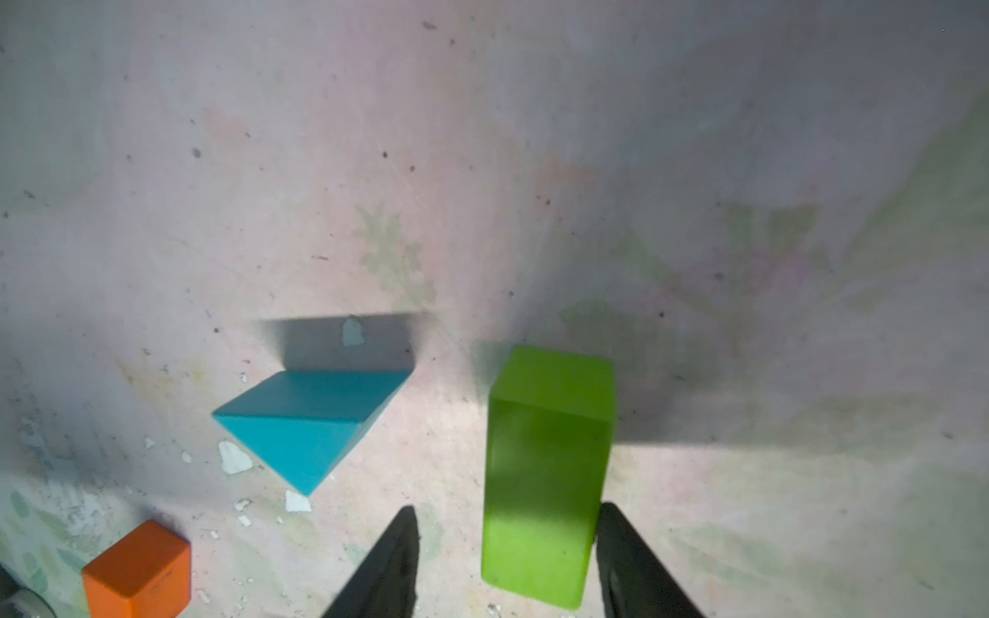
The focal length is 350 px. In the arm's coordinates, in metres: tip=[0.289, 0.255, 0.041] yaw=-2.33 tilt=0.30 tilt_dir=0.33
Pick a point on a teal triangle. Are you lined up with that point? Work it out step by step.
Teal triangle: at (311, 423)
Spot straight below the gripper: (498, 513)
Error right in the picture ≈ -0.055 m
Error up in the picture ≈ 0.019 m
Picture right, in the arm's axes = (cos(yaw), sin(yaw)) = (cos(-2.33), sin(-2.33)) = (-0.688, -0.725)
Picture up, in the arm's axes = (-sin(yaw), cos(yaw)) = (0.725, -0.688)
Move = error right × picture right + error up × picture up = -0.055 × (-0.688, -0.725) + 0.019 × (0.725, -0.688) = (0.052, 0.027) m
Target = tip + move = (0.289, 0.255) + (0.052, 0.027) = (0.341, 0.282) m
Length of the move = √(0.052² + 0.027²) = 0.059 m
Lined up (within 0.02 m)? 0.059 ≥ 0.02, so no
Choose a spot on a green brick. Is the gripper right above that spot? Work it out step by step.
Green brick: at (548, 471)
Spot straight below the gripper: (498, 513)
Error right in the picture ≈ 0.013 m
Error up in the picture ≈ 0.019 m
Picture right, in the arm's axes = (cos(yaw), sin(yaw)) = (cos(-2.33), sin(-2.33)) = (-0.688, -0.725)
Picture up, in the arm's axes = (-sin(yaw), cos(yaw)) = (0.725, -0.688)
Move = error right × picture right + error up × picture up = 0.013 × (-0.688, -0.725) + 0.019 × (0.725, -0.688) = (0.005, -0.022) m
Target = tip + move = (0.289, 0.255) + (0.005, -0.022) = (0.294, 0.233) m
Length of the move = √(0.005² + (-0.022)²) = 0.023 m
Lined up (within 0.02 m)? 0.023 ≥ 0.02, so no
